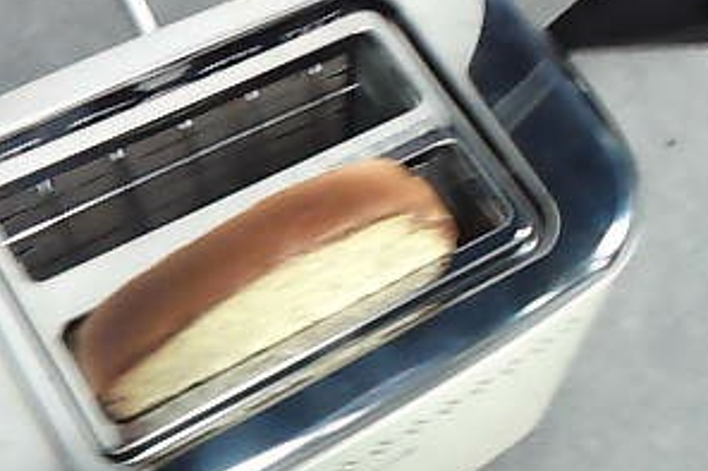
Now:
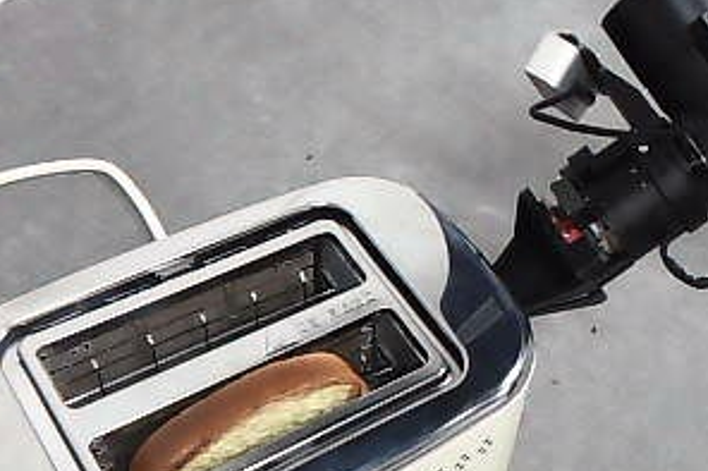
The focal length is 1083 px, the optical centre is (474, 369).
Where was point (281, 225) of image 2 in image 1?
[304, 19]
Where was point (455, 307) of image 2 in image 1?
[538, 142]
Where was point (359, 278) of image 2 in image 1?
[413, 98]
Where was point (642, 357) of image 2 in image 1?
out of view
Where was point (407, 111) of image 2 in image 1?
out of view
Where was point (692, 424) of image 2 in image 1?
out of view
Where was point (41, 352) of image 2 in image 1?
out of view
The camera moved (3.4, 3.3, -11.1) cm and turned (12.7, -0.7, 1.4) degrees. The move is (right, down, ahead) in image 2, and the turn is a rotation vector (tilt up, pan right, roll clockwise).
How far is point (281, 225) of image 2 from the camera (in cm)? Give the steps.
In image 1: (304, 19)
Lens distortion: small
With the camera's turn undone = (304, 19) rotated by (-12.7, 0.7, -1.4) degrees = (320, 274)
Shift in y = 274 - 225 = 49 px
Pixels from centre = 274 - 369 = -95 px
Depth = (focal length × move down - pixels from centre × move ahead) / shift = (1083 × 3.3 - (-95) × (-11.1)) / 49 = (3573.9 - 1054.5) / 49 = 2519.4 / 49 = 51.4 cm
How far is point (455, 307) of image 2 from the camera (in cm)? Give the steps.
In image 1: (538, 142)
Lens distortion: small
With the camera's turn undone = (538, 142) rotated by (-12.7, 0.7, -1.4) degrees = (547, 384)
Shift in x = 547 - 455 = 92 px
Pixels from centre = 547 - 474 = 73 px
Depth = (focal length × move right - pixels from centre × move ahead) / shift = (1083 × 3.4 - 73 × (-11.1)) / 92 = (3682.2 - (-810.3)) / 92 = 4492.5 / 92 = 48.8 cm
